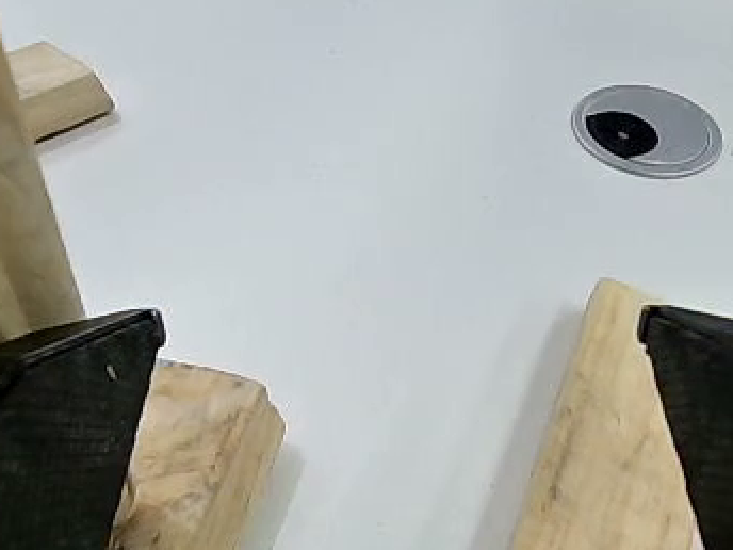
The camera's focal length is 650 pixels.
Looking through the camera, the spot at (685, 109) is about 10.5 inches away.
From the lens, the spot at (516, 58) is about 11.6 inches away.
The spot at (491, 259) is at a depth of 8.7 inches.
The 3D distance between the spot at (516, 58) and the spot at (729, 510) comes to 10.1 inches.
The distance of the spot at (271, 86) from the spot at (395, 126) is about 2.3 inches.
